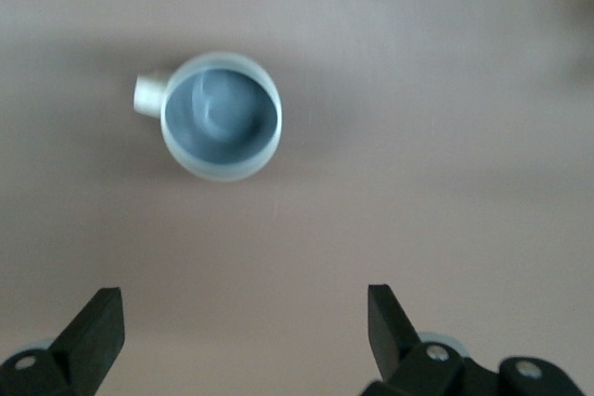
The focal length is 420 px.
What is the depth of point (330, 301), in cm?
42.2
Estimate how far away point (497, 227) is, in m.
0.41
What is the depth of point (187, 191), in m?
0.39
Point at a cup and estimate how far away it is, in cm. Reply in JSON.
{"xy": [220, 114], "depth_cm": 36.9}
